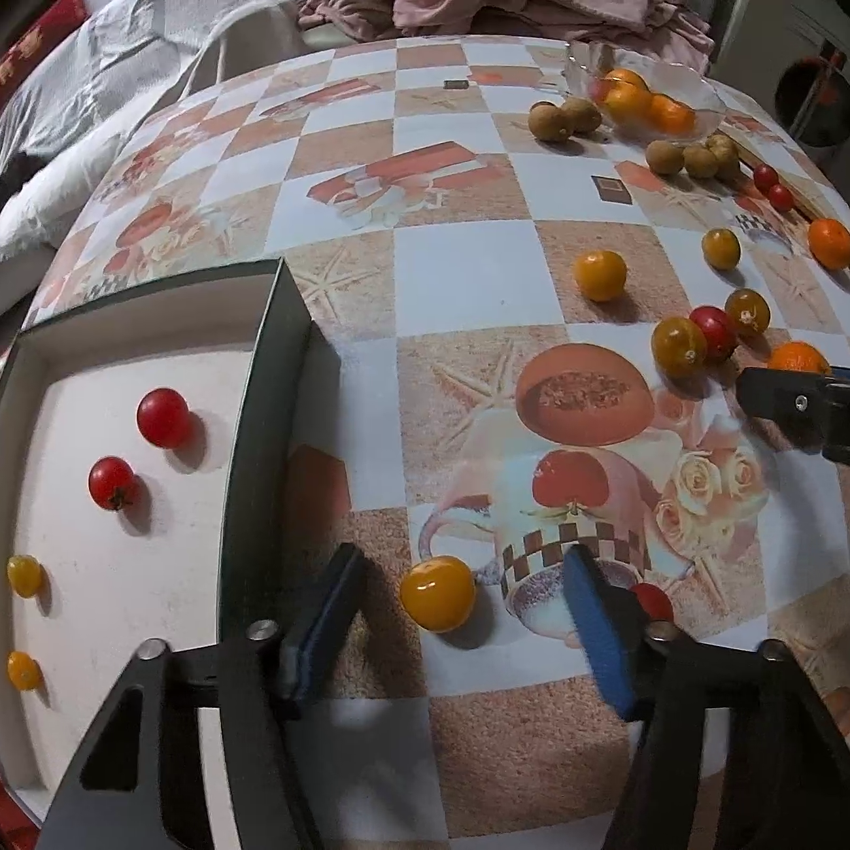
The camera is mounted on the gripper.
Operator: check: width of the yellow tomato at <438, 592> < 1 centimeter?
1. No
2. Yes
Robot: 1
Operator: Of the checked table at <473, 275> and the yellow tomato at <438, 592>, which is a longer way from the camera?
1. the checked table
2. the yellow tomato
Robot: 1
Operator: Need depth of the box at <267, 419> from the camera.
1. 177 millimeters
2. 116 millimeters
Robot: 2
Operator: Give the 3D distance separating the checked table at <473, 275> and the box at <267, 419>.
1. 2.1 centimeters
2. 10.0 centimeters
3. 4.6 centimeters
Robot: 2
